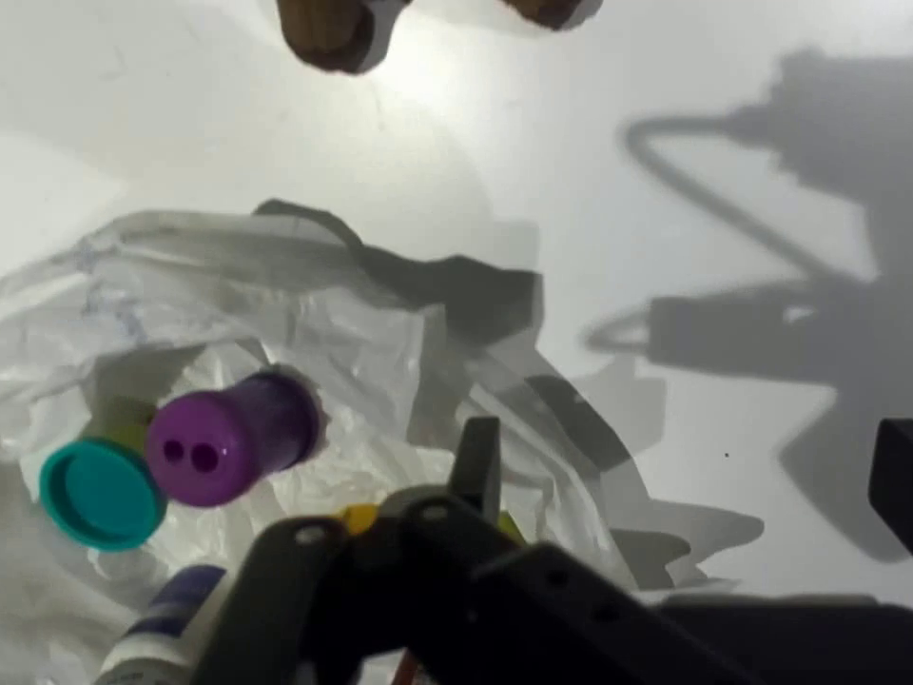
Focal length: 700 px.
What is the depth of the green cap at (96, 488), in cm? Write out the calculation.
Actual size: about 5.1 cm
Edges: (71, 442), (129, 548)
Apparent size = sqrt((129 - 71)^2 + (548 - 442)^2) = 121 px
Distance from the camera = focal length * actual size / apparent size = 700 * 5.1 / 121 = 29.5 cm
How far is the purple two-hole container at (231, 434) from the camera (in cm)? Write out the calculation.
Actual size: about 4.0 cm
Edges: (218, 391), (250, 488)
Apparent size = sqrt((250 - 218)^2 + (488 - 391)^2) = 102 px
Distance from the camera = focal length * actual size / apparent size = 700 * 4.0 / 102 = 27.5 cm
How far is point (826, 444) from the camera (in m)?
0.318
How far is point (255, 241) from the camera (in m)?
0.259
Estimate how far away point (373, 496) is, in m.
0.335
